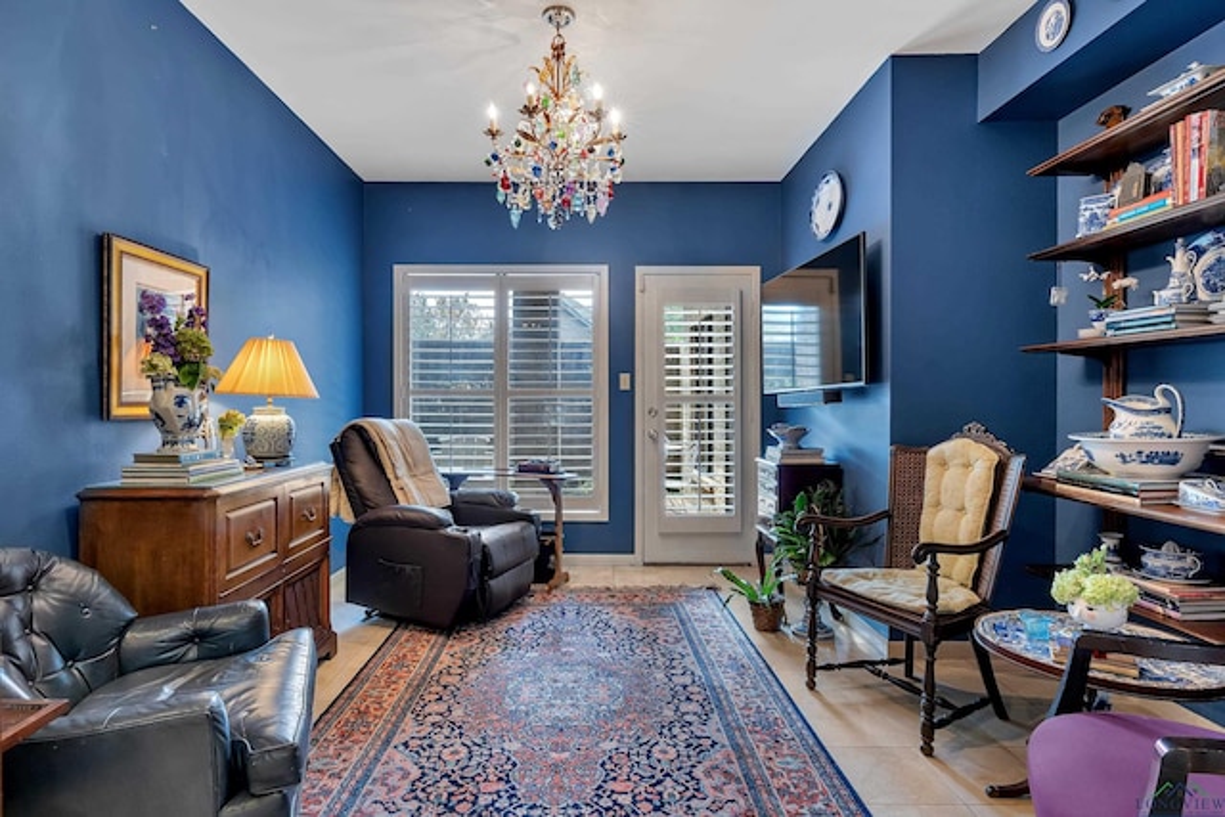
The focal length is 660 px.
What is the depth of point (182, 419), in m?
2.16
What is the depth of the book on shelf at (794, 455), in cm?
364.3
